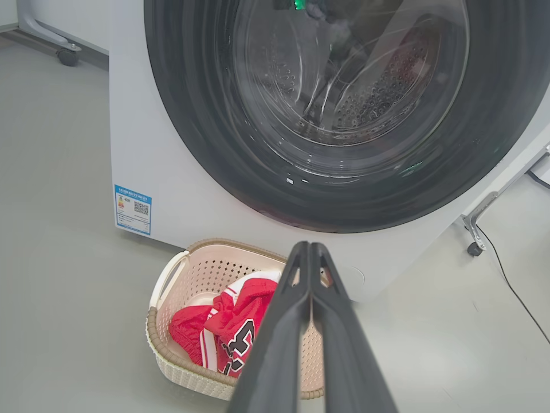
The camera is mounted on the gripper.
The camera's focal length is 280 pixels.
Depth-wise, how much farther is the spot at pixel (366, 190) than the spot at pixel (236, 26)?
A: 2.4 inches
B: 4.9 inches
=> A
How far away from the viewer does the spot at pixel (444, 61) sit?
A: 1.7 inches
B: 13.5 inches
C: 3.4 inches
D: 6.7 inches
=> B
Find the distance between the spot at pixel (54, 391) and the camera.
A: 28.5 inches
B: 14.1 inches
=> B
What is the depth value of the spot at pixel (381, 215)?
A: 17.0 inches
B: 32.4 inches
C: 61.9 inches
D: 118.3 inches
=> A
